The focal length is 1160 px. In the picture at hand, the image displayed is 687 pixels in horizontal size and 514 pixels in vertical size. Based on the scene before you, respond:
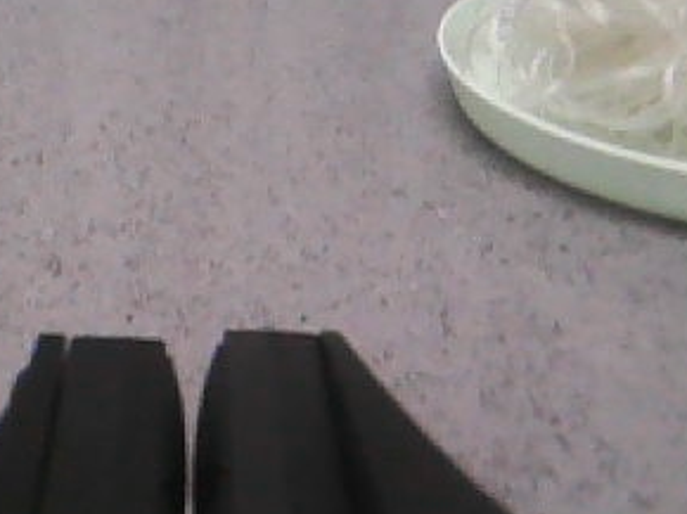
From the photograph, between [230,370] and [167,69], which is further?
[167,69]

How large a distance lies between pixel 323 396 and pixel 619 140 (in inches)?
10.10

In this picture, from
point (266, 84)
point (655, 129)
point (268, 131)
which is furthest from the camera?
point (266, 84)

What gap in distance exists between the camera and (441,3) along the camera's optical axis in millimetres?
487

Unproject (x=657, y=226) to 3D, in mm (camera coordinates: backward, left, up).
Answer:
(-325, -83, 9)

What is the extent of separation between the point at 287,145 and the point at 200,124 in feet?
0.106

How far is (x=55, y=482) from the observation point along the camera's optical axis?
9.0cm

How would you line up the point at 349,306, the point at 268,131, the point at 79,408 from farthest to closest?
the point at 268,131 → the point at 349,306 → the point at 79,408

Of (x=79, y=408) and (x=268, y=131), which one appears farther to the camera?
(x=268, y=131)

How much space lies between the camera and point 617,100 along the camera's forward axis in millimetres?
342

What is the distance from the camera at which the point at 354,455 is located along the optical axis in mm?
95

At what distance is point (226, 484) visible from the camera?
0.094 m

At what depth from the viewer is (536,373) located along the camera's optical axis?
26.4 centimetres

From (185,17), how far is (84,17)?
42 mm

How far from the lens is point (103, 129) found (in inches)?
14.40

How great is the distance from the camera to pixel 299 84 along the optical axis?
0.405 metres

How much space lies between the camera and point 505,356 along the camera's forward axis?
0.884 feet

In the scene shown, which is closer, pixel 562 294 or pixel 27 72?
pixel 562 294

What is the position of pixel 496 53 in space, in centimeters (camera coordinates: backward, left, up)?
(-40.9, -5.3, 7.1)

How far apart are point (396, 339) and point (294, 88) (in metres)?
0.152

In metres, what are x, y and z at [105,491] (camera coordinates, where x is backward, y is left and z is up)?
(-0.089, 0.018, -0.018)

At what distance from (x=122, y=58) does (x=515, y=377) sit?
0.221m
